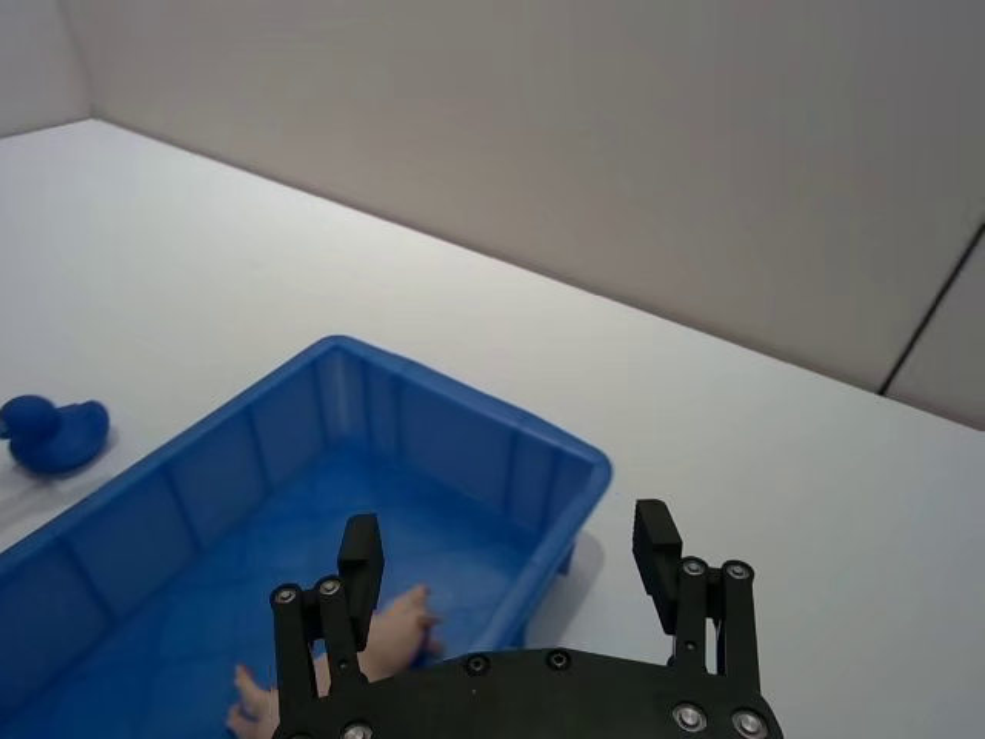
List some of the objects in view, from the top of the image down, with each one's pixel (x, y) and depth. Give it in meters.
blue rubber duck: [45, 438], 0.332 m
blue plastic bin: [131, 613], 0.278 m

